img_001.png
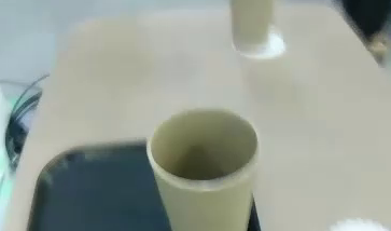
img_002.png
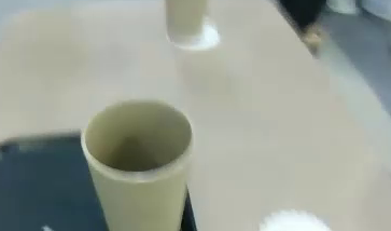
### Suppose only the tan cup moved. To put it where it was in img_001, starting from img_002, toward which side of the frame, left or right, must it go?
Right

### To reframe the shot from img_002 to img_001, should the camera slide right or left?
Left

